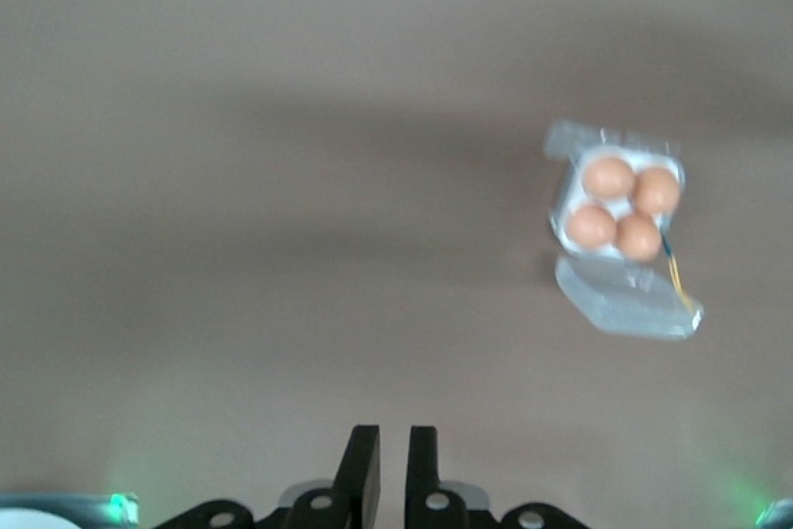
Judging by the image, how wide do you think the smooth tan-brown egg @ (589, 227) is?
40 mm
What's the depth to the smooth tan-brown egg @ (589, 227)?
482 mm
